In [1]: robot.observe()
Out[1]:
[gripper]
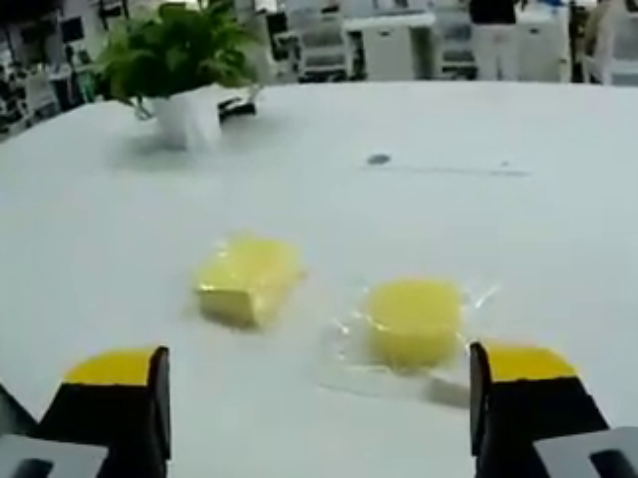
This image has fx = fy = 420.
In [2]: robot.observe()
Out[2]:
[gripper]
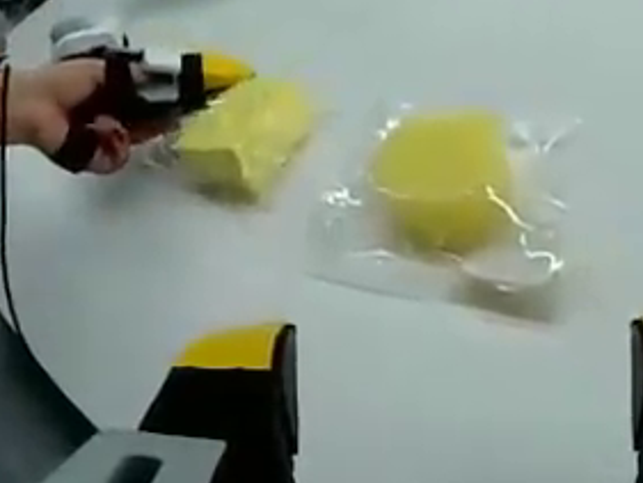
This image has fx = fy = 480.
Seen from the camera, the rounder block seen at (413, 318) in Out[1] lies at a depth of thirty-three centimetres.
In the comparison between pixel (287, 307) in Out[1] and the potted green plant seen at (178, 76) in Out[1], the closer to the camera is pixel (287, 307) in Out[1].
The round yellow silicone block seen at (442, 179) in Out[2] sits twenty-four centimetres from the camera.
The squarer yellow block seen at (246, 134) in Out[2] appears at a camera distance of thirty-three centimetres.
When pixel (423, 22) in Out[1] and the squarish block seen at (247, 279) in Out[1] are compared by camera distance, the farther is pixel (423, 22) in Out[1].
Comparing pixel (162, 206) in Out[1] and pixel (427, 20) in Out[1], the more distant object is pixel (427, 20) in Out[1].
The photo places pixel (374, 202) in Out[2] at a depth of thirty centimetres.
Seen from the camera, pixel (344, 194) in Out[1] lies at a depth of sixty-one centimetres.
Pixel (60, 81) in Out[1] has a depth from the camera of four hundred forty-eight centimetres.
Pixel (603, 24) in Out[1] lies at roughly one hundred eighty-six centimetres from the camera.
